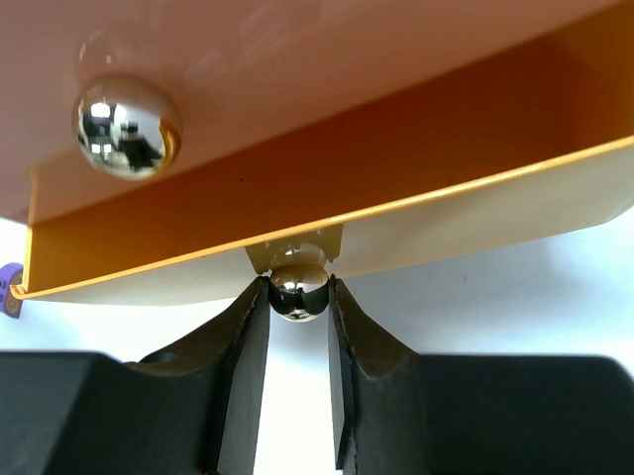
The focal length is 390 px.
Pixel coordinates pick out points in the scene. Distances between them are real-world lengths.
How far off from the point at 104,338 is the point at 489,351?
0.36 metres

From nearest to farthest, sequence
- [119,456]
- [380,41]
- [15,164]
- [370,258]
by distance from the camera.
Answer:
[119,456] → [380,41] → [15,164] → [370,258]

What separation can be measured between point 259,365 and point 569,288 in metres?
0.20

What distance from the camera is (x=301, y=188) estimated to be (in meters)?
0.18

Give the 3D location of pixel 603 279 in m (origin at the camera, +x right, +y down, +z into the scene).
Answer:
(0.160, 0.020, 0.215)

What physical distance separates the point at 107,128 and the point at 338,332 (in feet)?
0.23

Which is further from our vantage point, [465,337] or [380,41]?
[465,337]

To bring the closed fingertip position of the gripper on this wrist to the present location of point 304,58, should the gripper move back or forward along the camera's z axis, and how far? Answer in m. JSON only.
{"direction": "back", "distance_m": 0.049}

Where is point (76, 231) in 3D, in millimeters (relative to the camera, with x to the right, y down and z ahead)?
(-110, -6, 175)

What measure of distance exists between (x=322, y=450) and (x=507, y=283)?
171mm

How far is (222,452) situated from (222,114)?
0.293ft

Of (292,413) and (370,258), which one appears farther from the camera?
(292,413)

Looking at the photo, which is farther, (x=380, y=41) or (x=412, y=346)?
(x=412, y=346)

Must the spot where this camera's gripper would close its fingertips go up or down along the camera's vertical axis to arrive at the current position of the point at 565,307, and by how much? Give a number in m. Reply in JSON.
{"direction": "down", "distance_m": 0.020}

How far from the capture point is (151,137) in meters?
0.09

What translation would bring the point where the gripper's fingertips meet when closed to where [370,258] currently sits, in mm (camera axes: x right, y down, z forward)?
(28, -10, 11)

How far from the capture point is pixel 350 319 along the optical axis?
0.10m

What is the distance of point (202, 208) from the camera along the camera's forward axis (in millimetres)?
196

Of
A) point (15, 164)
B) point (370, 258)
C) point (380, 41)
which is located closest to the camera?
point (380, 41)

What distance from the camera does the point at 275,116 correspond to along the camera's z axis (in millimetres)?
120

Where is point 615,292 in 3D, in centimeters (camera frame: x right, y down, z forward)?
(16.5, 2.7, 21.2)

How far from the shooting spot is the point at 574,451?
0.03 metres

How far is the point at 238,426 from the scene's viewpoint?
8.3 cm

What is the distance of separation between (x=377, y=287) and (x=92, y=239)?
0.580ft

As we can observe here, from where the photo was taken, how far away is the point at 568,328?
0.719ft

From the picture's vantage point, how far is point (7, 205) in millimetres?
148

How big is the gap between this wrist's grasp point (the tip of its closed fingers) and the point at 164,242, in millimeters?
87
